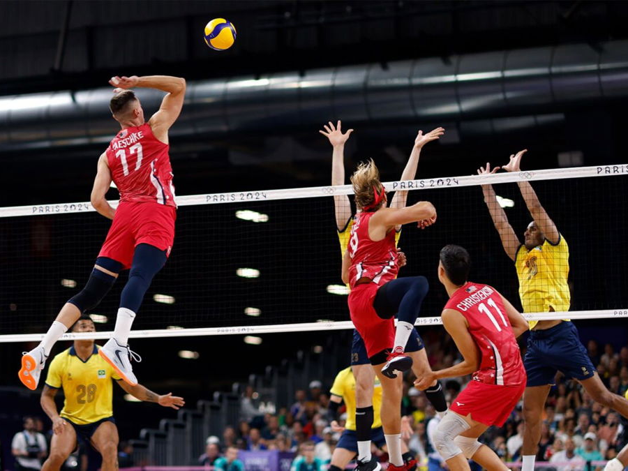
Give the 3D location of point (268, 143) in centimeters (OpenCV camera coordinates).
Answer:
(-100, -204, 2303)

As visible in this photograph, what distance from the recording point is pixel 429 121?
21328 mm

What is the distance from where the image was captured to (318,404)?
26.8 metres

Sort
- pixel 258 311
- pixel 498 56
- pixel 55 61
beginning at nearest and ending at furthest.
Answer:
pixel 498 56, pixel 55 61, pixel 258 311

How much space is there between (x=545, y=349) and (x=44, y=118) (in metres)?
15.1

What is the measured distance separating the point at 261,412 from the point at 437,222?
8079 mm

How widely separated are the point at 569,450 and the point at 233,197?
10.1 meters

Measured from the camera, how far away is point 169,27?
25.8 m

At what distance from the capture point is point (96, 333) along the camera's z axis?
508 inches

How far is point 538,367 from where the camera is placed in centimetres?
1157

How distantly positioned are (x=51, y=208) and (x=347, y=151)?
1121cm

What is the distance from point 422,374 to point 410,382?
53.5ft

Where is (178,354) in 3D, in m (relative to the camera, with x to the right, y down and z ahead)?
(-5.67, 5.01, 43.69)

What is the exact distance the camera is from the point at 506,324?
31.4ft

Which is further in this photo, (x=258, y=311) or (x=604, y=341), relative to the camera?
(x=258, y=311)

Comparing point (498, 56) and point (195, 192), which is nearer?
point (498, 56)

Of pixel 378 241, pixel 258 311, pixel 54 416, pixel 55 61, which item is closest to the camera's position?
pixel 378 241

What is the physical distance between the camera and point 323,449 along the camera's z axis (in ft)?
72.8

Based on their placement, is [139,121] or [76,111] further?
[76,111]

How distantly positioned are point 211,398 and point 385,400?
1289 inches

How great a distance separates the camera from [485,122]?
22.2 meters

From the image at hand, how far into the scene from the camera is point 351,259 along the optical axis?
10.2m

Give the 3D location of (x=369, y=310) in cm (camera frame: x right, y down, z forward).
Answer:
(53, 71, 985)
